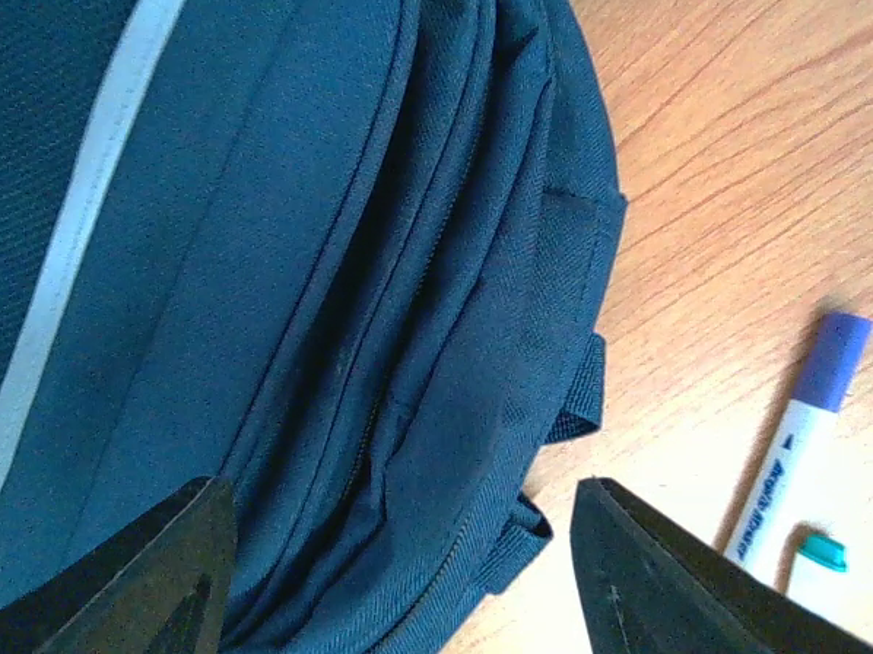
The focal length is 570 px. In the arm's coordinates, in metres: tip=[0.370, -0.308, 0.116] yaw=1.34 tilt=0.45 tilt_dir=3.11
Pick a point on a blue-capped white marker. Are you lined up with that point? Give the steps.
Blue-capped white marker: pixel (806, 426)
Where the gripper would land: (432, 411)
Offset right in the image ≈ 0.115 m
Offset up in the image ≈ -0.002 m
Image right, in the arm's axes = (cos(yaw), sin(yaw)) = (cos(1.34), sin(1.34)) = (0.229, 0.973)
Image up, in the arm's axes = (-sin(yaw), cos(yaw)) = (-0.973, 0.229)
Move = offset right × image right + offset up × image up = 0.115 × (0.229, 0.973) + (-0.002) × (-0.973, 0.229) = (0.028, 0.111) m
New position = tip + move = (0.370, -0.308) + (0.028, 0.111) = (0.398, -0.197) m
Length of the move = √(0.028² + 0.111²) = 0.114 m
Lined up (within 0.02 m)? 0.114 ≥ 0.02, so no
